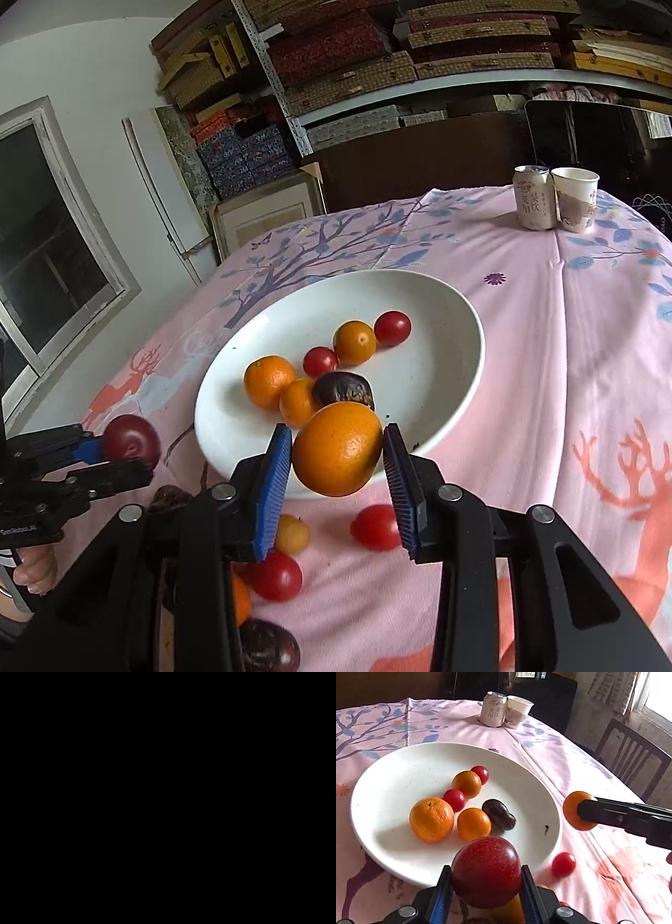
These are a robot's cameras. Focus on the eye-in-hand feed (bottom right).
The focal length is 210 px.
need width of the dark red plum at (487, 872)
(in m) 0.035m
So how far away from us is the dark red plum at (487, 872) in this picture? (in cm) 10.0cm
